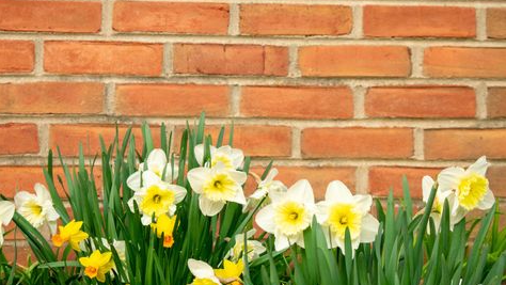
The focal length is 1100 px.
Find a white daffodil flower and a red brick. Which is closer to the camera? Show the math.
White daffodil flower: pixel (346, 217), depth ≈ 151.6 cm
Red brick: pixel (45, 97), depth ≈ 196.2 cm
Compare the depths: 151.6 < 196.2
Answer: white daffodil flower
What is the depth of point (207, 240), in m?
1.68
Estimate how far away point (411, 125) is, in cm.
199.8
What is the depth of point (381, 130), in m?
2.00
